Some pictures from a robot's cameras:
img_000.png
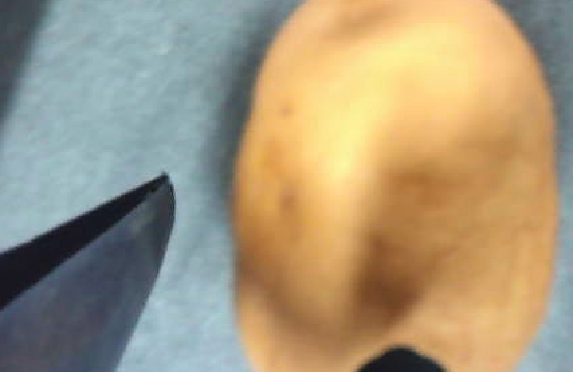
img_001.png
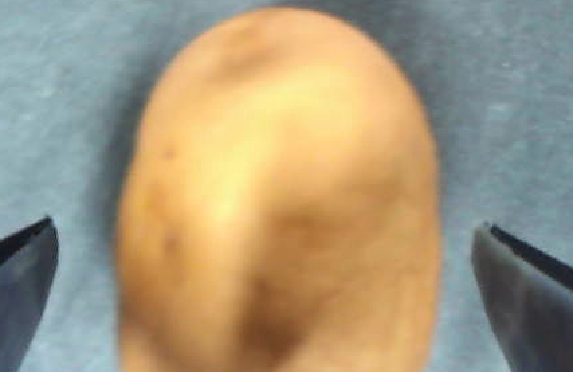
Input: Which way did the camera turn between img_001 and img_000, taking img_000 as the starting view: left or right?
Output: Right
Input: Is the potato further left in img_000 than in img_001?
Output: No
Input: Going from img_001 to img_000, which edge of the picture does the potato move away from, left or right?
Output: Left
